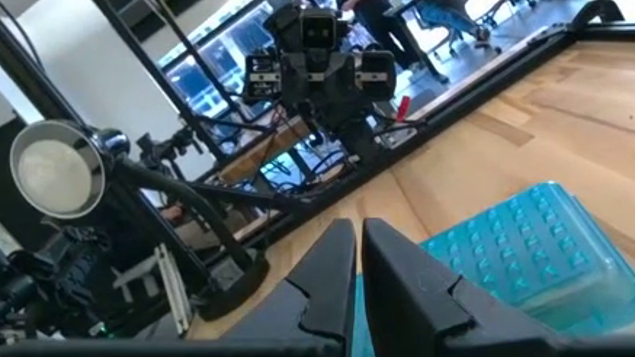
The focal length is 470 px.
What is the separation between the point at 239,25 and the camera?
3.786 m

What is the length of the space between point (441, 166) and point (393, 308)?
1.889 ft

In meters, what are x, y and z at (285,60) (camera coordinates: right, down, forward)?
(-0.040, -0.148, 0.587)

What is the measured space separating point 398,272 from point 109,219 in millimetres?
740

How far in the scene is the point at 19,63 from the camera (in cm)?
63.6

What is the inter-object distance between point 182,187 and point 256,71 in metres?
0.222

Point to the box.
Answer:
(535, 260)

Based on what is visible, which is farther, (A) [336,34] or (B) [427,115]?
(B) [427,115]

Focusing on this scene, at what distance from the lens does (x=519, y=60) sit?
2.410ft

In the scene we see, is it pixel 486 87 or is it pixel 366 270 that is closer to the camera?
pixel 366 270

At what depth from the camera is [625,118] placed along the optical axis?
1.506 ft

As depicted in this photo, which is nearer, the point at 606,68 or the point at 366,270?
the point at 366,270

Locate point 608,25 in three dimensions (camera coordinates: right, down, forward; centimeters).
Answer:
(40.9, -21.6, 64.8)

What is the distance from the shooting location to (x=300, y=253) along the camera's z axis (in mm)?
677

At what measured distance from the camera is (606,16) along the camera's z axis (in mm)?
678

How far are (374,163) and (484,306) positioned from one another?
0.700 meters

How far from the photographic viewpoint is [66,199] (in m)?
0.620

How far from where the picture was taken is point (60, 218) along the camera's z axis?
62.4 cm
